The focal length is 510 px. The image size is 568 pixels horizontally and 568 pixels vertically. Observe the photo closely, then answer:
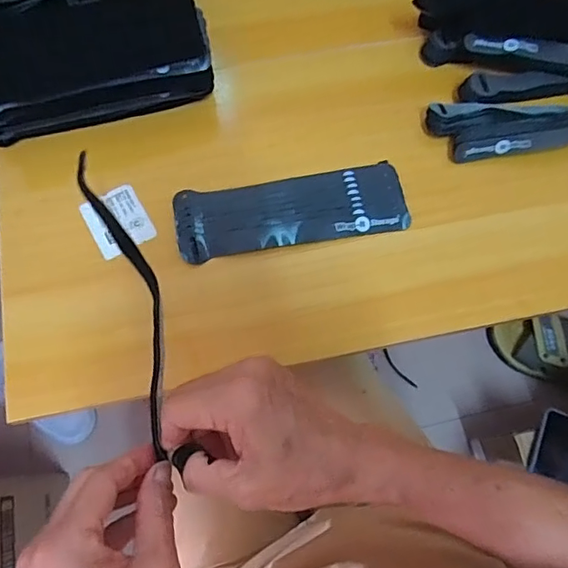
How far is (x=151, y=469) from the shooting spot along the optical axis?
0.873 ft

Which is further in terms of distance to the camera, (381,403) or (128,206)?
(381,403)

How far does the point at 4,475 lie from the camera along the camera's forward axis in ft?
2.76

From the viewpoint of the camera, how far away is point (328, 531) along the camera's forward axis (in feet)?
1.27

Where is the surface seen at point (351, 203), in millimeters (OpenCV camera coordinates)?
(59, -70, 453)

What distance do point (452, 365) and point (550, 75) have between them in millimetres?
551

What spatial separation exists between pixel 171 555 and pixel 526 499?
0.19m

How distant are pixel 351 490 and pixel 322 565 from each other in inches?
5.40

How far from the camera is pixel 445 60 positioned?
0.51 metres

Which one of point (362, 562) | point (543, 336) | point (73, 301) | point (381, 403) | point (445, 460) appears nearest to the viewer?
point (445, 460)

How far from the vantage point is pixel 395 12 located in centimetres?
53.5

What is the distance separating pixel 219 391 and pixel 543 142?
399 mm

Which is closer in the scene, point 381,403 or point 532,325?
point 381,403

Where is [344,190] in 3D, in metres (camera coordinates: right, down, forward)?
(0.053, -0.083, 0.459)

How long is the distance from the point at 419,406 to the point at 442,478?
0.66m

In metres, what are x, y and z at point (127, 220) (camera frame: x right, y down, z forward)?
(-0.136, -0.056, 0.444)

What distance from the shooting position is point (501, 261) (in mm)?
450

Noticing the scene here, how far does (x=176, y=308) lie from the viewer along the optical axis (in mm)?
414

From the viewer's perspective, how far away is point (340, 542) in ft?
1.22

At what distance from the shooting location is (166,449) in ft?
0.89

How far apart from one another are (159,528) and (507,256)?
0.36m

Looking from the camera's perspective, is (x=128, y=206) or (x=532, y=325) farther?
(x=532, y=325)

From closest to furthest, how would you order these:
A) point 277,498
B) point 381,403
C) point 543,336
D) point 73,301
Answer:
1. point 277,498
2. point 73,301
3. point 381,403
4. point 543,336
